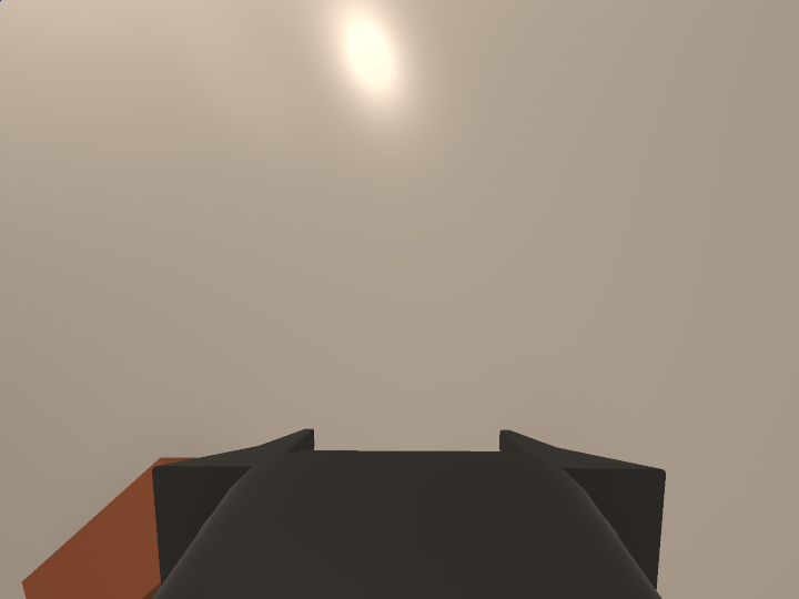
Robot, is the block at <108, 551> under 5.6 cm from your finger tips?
nope
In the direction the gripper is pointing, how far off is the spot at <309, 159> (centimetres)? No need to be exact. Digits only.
9
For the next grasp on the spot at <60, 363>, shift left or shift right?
left
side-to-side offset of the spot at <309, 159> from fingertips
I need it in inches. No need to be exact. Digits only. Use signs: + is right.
-2
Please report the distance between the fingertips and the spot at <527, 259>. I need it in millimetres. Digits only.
83
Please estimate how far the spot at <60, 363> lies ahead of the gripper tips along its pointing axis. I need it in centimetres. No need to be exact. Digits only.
8
